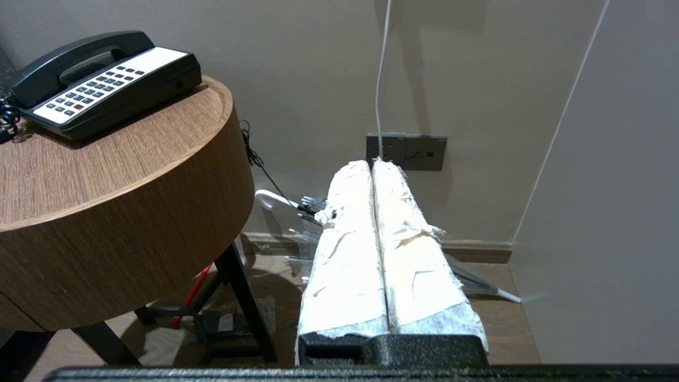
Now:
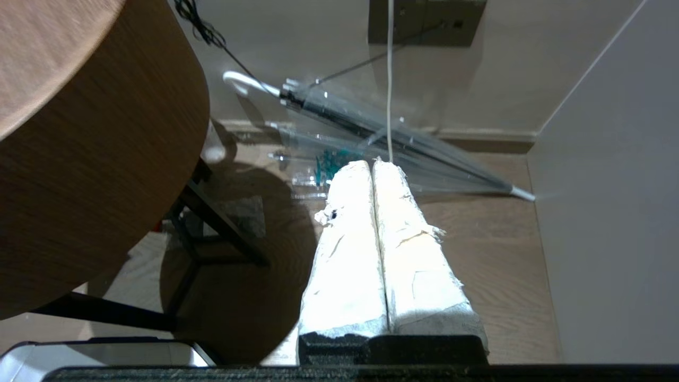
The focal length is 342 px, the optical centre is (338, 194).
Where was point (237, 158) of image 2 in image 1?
[255, 265]
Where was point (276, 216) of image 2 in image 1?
[286, 315]
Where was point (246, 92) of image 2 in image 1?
[271, 206]
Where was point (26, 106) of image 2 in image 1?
[177, 161]
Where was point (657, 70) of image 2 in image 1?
[572, 179]
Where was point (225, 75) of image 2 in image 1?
[257, 192]
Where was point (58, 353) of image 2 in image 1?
out of view
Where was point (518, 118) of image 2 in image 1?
[492, 229]
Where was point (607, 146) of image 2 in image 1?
[559, 239]
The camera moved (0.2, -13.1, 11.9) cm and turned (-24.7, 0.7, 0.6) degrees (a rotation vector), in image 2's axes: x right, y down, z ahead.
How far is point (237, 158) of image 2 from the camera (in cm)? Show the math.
Match in image 1: (255, 265)
Lens distortion: small
With the camera's turn undone = (255, 265) rotated by (24.7, -0.7, -0.6) degrees = (250, 116)
Parallax in y = 116 − 158 = -42 px
Pixels from centre = 116 − 194 = -78 px
Depth = (focal length × move down − pixels from centre × move ahead) ÷ parallax = (342 × (-13.1) − (-78) × 11.9) ÷ (-42) = (-4480.2 − (-928.2)) ÷ (-42) = -3552 ÷ (-42) = 84.6 cm
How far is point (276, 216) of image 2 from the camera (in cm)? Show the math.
Match in image 1: (286, 315)
Lens distortion: small
With the camera's turn undone = (286, 315) rotated by (24.7, -0.7, -0.6) degrees = (285, 163)
Parallax in y = 163 − 216 = -53 px
Pixels from centre = 163 − 194 = -31 px
Depth = (focal length × move down − pixels from centre × move ahead) ÷ parallax = (342 × (-13.1) − (-31) × 11.9) ÷ (-53) = (-4480.2 − (-368.9)) ÷ (-53) = -4111.3 ÷ (-53) = 77.6 cm
